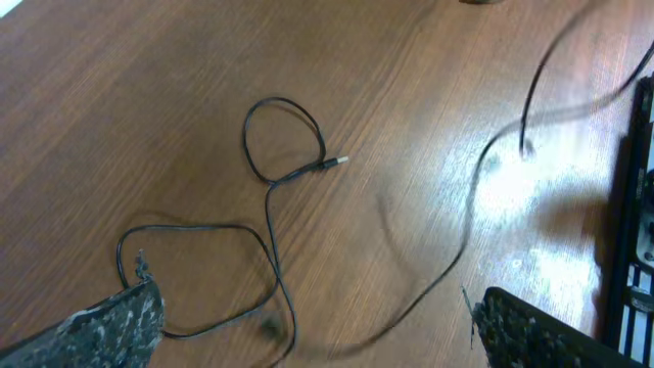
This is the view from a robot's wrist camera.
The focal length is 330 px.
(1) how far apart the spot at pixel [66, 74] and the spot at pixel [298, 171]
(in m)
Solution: ~0.274 m
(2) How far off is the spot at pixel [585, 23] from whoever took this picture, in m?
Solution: ~0.511 m
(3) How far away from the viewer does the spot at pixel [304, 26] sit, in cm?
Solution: ~42.6 cm
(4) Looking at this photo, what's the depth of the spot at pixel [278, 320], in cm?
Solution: ~31.1 cm
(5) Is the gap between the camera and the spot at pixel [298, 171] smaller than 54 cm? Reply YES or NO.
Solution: YES
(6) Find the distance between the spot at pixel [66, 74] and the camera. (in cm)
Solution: ~35.8 cm
